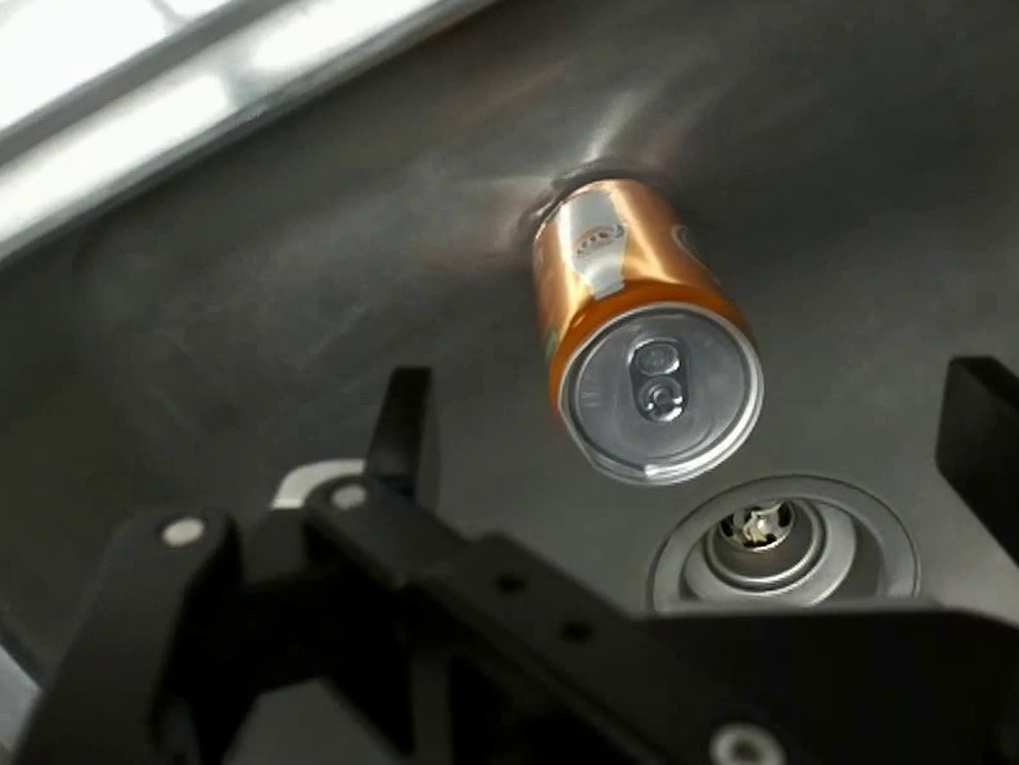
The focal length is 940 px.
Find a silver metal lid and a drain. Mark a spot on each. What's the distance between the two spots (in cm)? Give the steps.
Silver metal lid: at (661, 387), depth ≈ 25.4 cm
Drain: at (797, 541), depth ≈ 42.6 cm
Gap across the image ≈ 12.3 cm
Depth gap = 42.6 − 25.4 = 17.2 cm
Distance = √(gap across the image² + depth gap²) = √(12.3² + 17.2²) = 21.1 cm
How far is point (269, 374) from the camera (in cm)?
35.8
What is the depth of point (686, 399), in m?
0.255
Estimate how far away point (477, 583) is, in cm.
9.3
